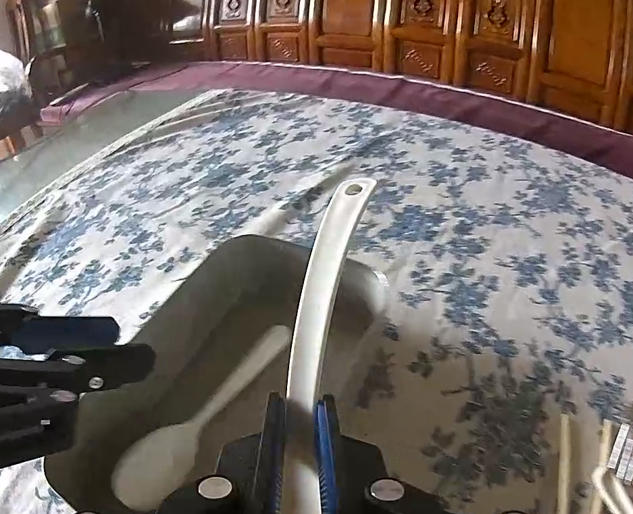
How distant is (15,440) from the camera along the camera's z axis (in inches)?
3.19

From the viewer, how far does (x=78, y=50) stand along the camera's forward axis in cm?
139.0

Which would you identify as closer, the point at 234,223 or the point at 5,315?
the point at 5,315

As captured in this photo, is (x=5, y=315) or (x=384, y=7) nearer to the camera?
(x=5, y=315)

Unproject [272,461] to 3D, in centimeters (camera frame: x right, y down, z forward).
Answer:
(-1.0, 4.5, 8.4)

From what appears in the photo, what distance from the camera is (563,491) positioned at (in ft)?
0.597

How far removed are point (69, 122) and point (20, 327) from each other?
0.782 m

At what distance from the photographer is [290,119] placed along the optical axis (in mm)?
593

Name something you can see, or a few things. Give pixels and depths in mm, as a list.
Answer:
- large white ladle (324,282): 132 mm

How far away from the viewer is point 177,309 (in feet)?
0.820

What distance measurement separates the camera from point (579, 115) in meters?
0.944

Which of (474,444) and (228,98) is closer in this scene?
(474,444)

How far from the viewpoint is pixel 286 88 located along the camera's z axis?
42.14 inches

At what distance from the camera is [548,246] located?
1.154 feet

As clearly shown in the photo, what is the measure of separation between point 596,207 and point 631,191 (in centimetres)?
10.6

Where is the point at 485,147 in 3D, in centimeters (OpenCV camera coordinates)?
(22.2, -14.9, 50.7)

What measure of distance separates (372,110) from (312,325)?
54.9 cm

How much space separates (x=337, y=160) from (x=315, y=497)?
1.372ft
